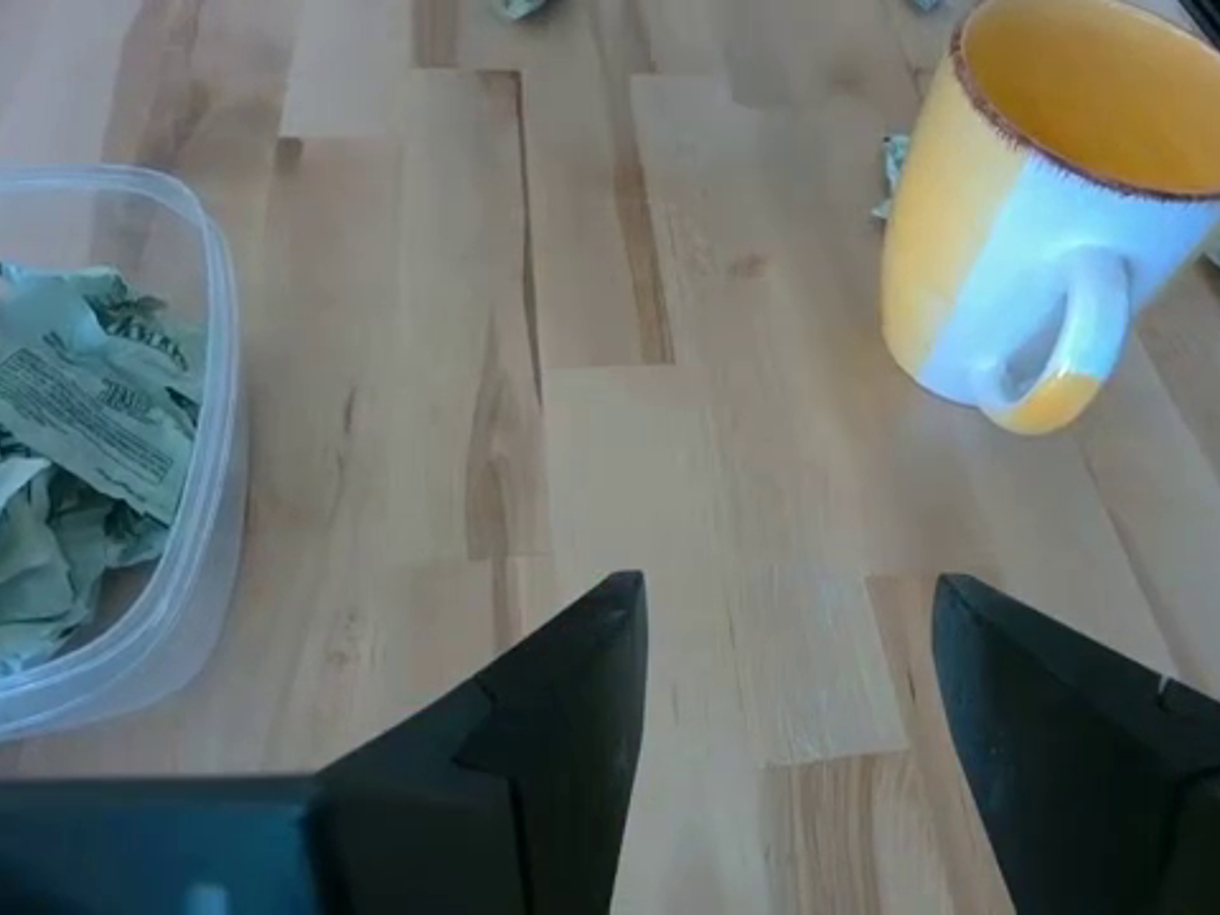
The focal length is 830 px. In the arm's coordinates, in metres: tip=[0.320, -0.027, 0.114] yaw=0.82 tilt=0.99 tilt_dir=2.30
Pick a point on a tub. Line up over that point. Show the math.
Tub: pixel (52, 484)
Where the gripper would land: (700, 814)
Error right in the picture ≈ -0.153 m
Error up in the picture ≈ 0.056 m
Picture right, in the arm's axes = (cos(yaw), sin(yaw)) = (cos(0.82), sin(0.82)) = (0.682, 0.731)
Picture up, in the arm's axes = (-sin(yaw), cos(yaw)) = (-0.731, 0.682)
Move = error right * picture right + error up * picture up = -0.153 * (0.682, 0.731) + 0.056 * (-0.731, 0.682) = (-0.145, -0.074) m
New position = tip + move = (0.320, -0.027) + (-0.145, -0.074) = (0.175, -0.101) m
Distance to move = sqrt((-0.145)^2 + (-0.074)^2) = 0.163 m
Lined up already (within 0.02 m)? 0.163 >= 0.02, so no
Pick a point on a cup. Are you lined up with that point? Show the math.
Cup: pixel (1068, 207)
Where the gripper would land: (700, 814)
Error right in the picture ≈ 0.073 m
Error up in the picture ≈ 0.113 m
Picture right, in the arm's axes = (cos(yaw), sin(yaw)) = (cos(0.82), sin(0.82)) = (0.682, 0.731)
Picture up, in the arm's axes = (-sin(yaw), cos(yaw)) = (-0.731, 0.682)
Move = error right * picture right + error up * picture up = 0.073 * (0.682, 0.731) + 0.113 * (-0.731, 0.682) = (-0.033, 0.130) m
New position = tip + move = (0.320, -0.027) + (-0.033, 0.130) = (0.287, 0.103) m
Distance to move = sqrt((-0.033)^2 + 0.130^2) = 0.134 m
Lined up (within 0.02 m)? 0.134 >= 0.02, so no
